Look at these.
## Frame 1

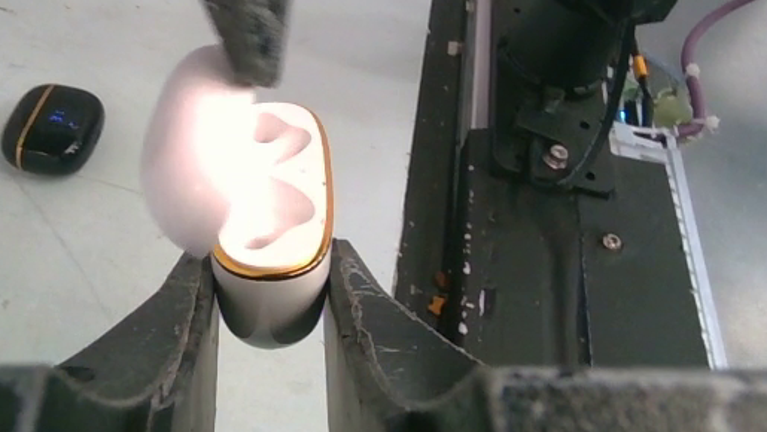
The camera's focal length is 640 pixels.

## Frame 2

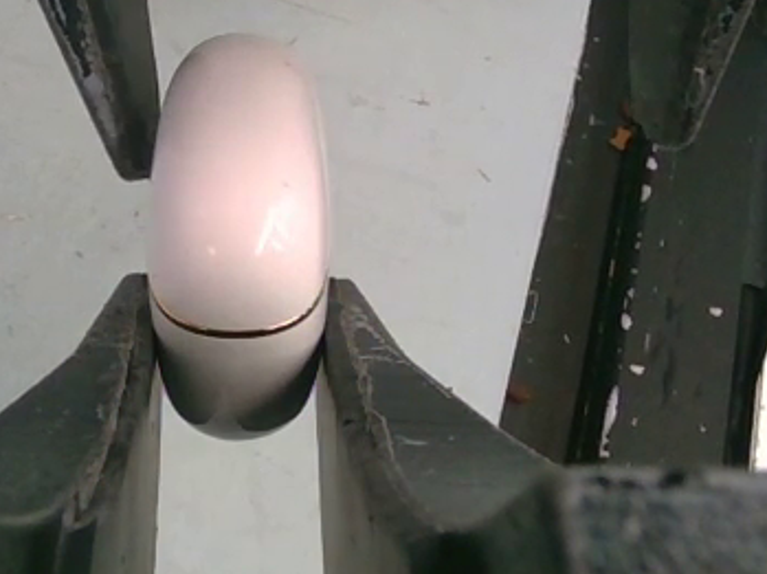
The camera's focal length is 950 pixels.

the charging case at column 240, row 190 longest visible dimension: 2.1 in.
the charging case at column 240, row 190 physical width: 0.9 in.
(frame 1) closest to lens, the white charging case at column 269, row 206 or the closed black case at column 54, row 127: The white charging case.
